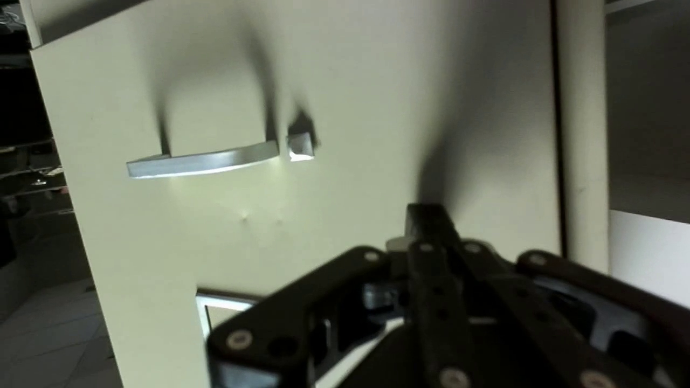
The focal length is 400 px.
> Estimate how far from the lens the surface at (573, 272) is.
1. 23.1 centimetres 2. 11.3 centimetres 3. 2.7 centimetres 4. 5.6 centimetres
2
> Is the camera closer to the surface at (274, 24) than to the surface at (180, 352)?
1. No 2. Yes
2
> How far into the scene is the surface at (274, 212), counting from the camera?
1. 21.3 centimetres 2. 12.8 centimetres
1
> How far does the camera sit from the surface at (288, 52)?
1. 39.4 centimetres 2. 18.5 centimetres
2
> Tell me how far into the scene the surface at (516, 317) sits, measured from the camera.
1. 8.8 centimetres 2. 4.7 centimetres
1
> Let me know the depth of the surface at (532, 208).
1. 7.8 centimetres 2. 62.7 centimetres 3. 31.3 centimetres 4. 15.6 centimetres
4
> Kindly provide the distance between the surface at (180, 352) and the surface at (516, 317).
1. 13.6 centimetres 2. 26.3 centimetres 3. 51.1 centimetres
2
